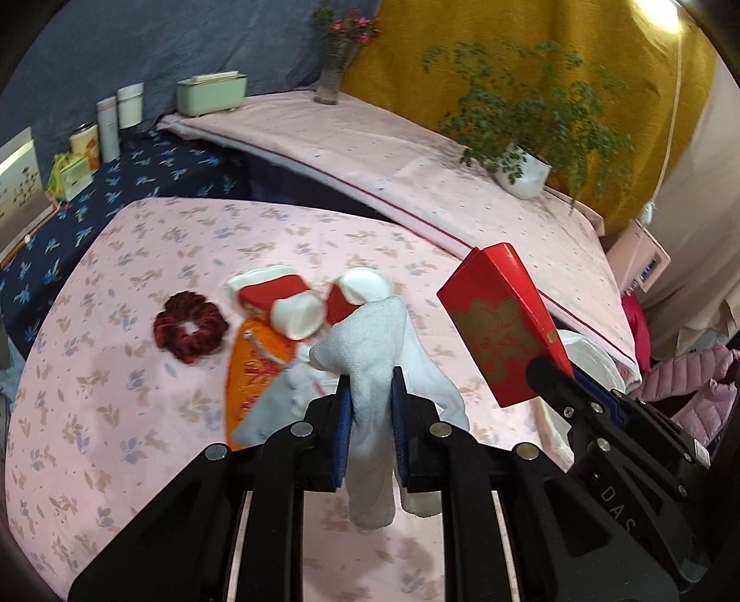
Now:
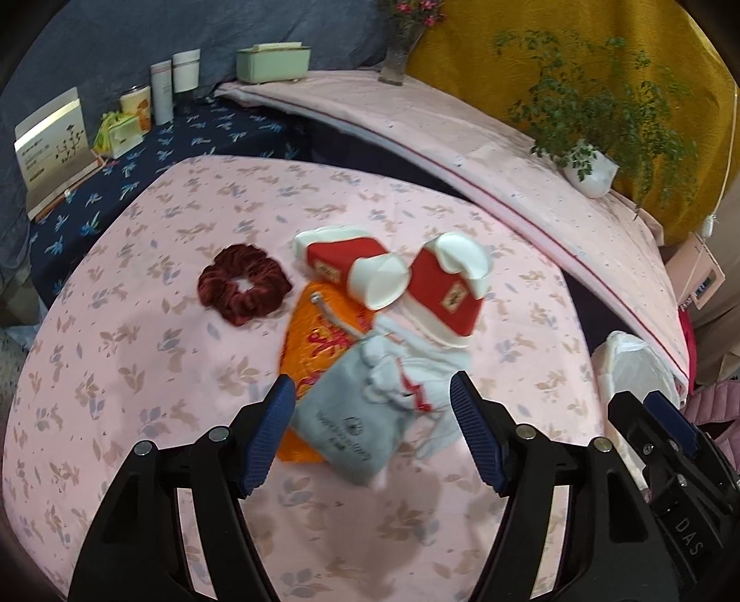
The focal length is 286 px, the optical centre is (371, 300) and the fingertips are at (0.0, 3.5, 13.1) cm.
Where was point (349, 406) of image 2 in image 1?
[280, 423]
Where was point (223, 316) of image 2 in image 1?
[176, 356]
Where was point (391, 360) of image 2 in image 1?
[310, 383]
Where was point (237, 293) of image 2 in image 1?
[186, 336]
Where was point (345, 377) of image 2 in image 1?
[275, 400]
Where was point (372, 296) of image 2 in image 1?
[293, 329]
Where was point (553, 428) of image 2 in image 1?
[478, 427]
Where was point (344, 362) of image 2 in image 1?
[273, 388]
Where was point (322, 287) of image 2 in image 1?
[253, 324]
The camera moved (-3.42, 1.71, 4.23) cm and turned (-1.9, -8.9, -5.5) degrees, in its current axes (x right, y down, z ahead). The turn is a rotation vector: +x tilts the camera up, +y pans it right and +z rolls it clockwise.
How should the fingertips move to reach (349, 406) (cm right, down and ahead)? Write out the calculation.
Match in image 1: (280, 423)
Lens distortion: too large to triangulate
Depth ~ 18.1 cm
Right of the camera ~ -1.4 cm
Down from the camera ~ 7.1 cm
From the fingertips = (right, down, depth) - fingertips = (-1.4, 7.1, 18.1) - (0.0, 3.5, 13.1) = (-1.4, 3.6, 5.0) cm
Would the fingertips close on that exact spot? no
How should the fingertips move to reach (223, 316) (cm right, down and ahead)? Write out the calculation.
Match in image 1: (176, 356)
Lens distortion: too large to triangulate
Depth ~ 21.2 cm
Right of the camera ~ -12.1 cm
Down from the camera ~ 1.3 cm
From the fingertips = (right, down, depth) - fingertips = (-12.1, 1.3, 21.2) - (0.0, 3.5, 13.1) = (-12.1, -2.2, 8.1) cm
Would the fingertips close on that exact spot? no
